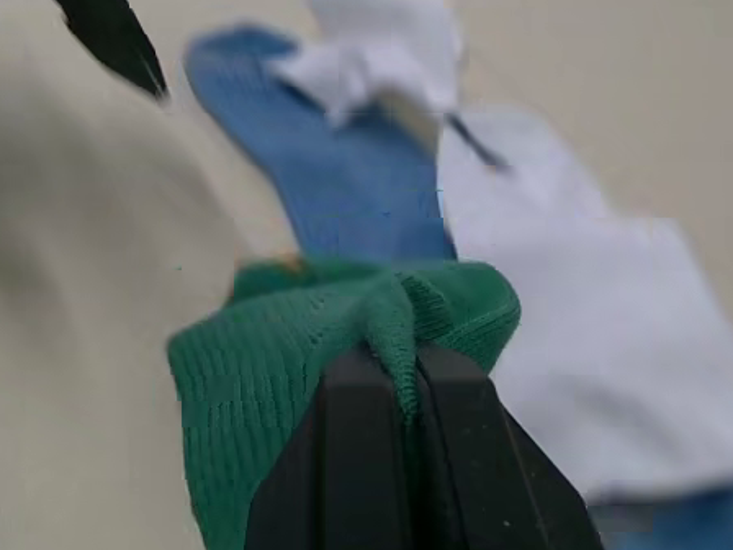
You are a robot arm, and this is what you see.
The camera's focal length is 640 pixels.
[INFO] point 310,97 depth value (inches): 12
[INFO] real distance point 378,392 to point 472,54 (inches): 13
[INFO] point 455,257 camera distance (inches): 9
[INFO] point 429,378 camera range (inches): 3
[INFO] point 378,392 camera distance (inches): 3
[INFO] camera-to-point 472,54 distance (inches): 14
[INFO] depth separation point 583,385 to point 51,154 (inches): 3
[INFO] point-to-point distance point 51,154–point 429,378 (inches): 10
